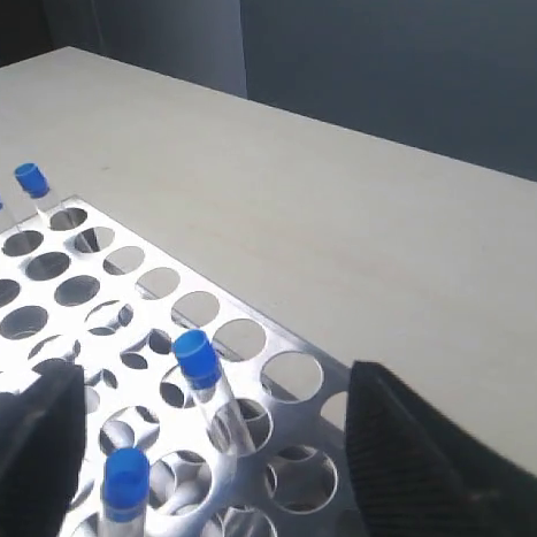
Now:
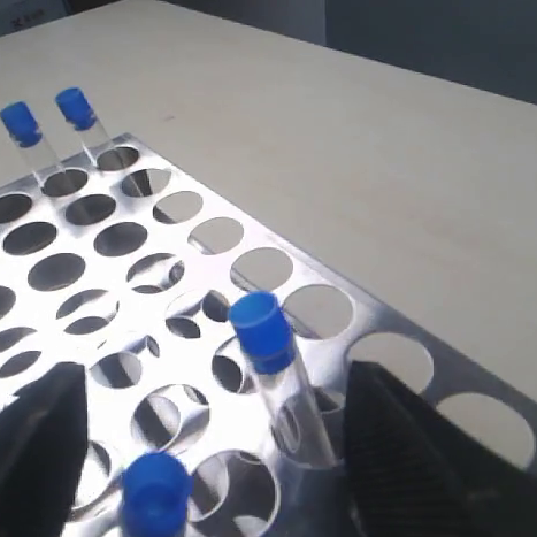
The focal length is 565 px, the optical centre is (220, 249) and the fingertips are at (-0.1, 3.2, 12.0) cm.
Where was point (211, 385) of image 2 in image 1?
[161, 404]
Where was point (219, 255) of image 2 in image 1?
[161, 299]
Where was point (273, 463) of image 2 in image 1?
[210, 460]
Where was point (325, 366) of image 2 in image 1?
[246, 381]
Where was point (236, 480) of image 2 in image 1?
[181, 479]
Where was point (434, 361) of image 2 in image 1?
[323, 371]
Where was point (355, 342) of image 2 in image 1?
[268, 361]
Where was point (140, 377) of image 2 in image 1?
[98, 405]
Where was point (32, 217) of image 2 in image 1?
out of view
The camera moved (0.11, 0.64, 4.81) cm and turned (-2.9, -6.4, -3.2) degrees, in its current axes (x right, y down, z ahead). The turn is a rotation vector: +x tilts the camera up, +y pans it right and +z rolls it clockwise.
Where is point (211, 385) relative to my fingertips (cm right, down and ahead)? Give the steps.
Same point in image 1: (161, 404)
Lens distortion: small, but the shift is too small to rely on once the turn is undone
Estimated depth ≈ 15.8 cm
Right of the camera = (x - centre x) × depth / focal length = (211 - 220) × 15.8 / 565 = -0.3 cm
Down from the camera = (y - centre y) × depth / focal length = (385 - 249) × 15.8 / 565 = 3.8 cm
From the fingertips = (right, down, depth) - fingertips = (-0.3, 3.8, 15.8) - (-0.1, 3.2, 12.0) = (-0.2, 0.6, 3.8) cm
Would closing now pinch that exact spot? no
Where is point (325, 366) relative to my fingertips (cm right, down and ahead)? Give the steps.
Same point in image 1: (246, 381)
Lens distortion: small
With the camera's turn undone = (246, 381) rotated by (2.9, 6.4, 3.2) degrees = (303, 355)
Shift in x = 303 - 325 = -22 px
Pixels from centre = 303 - 220 = 83 px
Depth = (focal length × move right - pixels from centre × move ahead) / shift = (565 × 0.11 - 83 × 4.81) / (-22) = (62.15 - 399.23) / (-22) = -337.08 / (-22) = 15.3 cm
Right of the camera = (x - centre x) × depth / focal length = (325 - 220) × 15.3 / 565 = 2.8 cm
Down from the camera = (y - centre y) × depth / focal length = (366 - 249) × 15.3 / 565 = 3.2 cm
From the fingertips = (right, down, depth) - fingertips = (2.8, 3.2, 15.3) - (-0.1, 3.2, 12.0) = (2.9, 0.0, 3.3) cm
Would closing now pinch that exact spot? no
